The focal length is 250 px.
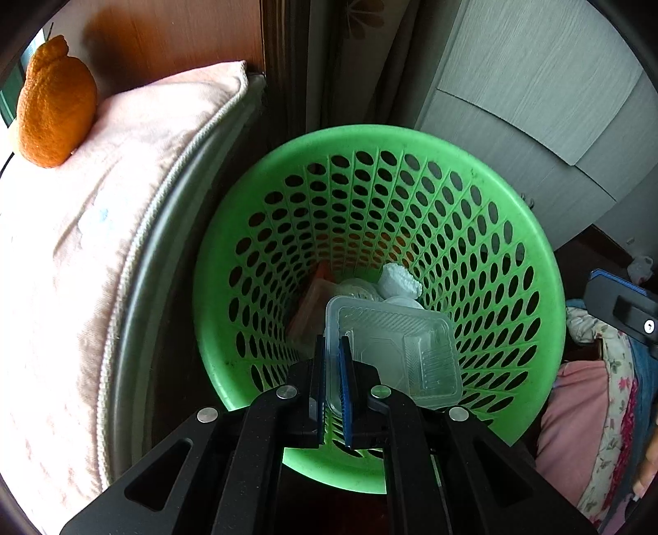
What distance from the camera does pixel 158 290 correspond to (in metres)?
0.101

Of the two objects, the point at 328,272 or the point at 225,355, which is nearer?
the point at 225,355

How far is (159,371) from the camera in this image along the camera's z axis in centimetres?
10.3

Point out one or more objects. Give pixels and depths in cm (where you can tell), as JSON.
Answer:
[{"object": "green perforated waste basket", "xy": [514, 231], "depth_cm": 18.1}, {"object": "clear plastic container", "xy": [395, 350]}, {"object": "pink cushion", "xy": [103, 214]}, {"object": "orange citrus fruit", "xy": [56, 107]}]

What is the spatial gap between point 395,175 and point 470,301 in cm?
16.1

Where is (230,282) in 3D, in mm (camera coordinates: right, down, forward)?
(-64, 2, 157)

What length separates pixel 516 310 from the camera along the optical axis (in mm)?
184

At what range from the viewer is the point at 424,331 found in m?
0.149

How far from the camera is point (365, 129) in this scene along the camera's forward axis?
189mm

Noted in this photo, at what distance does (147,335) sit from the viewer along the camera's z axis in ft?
0.310

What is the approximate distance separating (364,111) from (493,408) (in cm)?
59.1

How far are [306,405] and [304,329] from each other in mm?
211

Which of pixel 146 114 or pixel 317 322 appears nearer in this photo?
pixel 146 114

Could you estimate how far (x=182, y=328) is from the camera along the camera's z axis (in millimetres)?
126

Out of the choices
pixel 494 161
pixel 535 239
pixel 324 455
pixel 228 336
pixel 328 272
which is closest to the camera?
pixel 324 455

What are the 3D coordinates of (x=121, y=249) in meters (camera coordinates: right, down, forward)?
(-0.098, -0.015, 0.090)

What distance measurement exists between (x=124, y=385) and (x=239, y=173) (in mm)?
162

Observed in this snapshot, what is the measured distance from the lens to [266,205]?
0.603 ft
